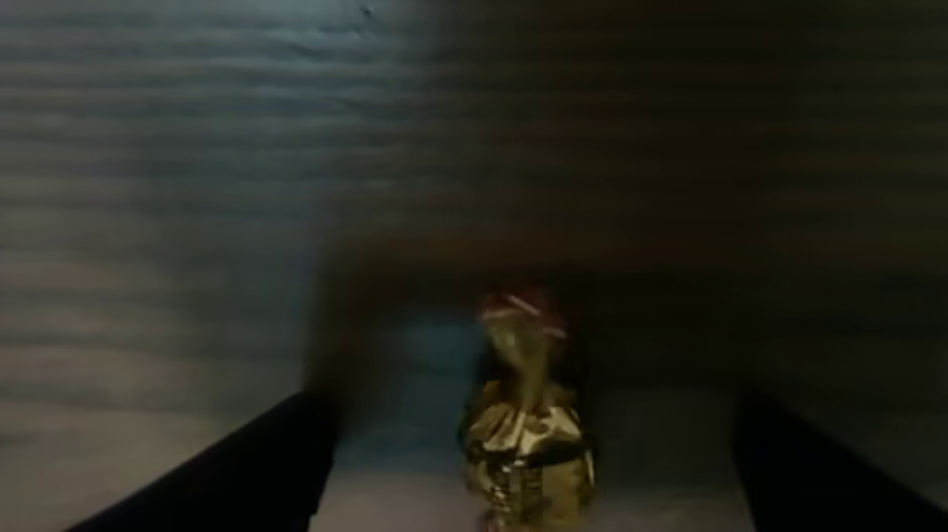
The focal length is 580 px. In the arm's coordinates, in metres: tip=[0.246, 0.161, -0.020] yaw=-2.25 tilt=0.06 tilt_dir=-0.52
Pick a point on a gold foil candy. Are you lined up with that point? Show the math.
Gold foil candy: at (529, 427)
Going straight down, the gripper lands at: (541, 397)
Error right in the picture ≈ -0.001 m
Error up in the picture ≈ 0.008 m (as if seen from straight overhead; perspective puts the point's pixel below the landing spot)
Picture right, in the arm's axes = (cos(yaw), sin(yaw)) = (cos(-2.25), sin(-2.25)) = (-0.628, -0.778)
Picture up, in the arm's axes = (-sin(yaw), cos(yaw)) = (0.778, -0.628)
Move = error right × picture right + error up × picture up = -0.001 × (-0.628, -0.778) + 0.008 × (0.778, -0.628) = (0.007, -0.004) m
New position = tip + move = (0.246, 0.161) + (0.007, -0.004) = (0.253, 0.157) m
Distance to move = √(0.007² + (-0.004)²) = 0.008 m
Lined up (within 0.02 m)? 0.008 < 0.02, so yes
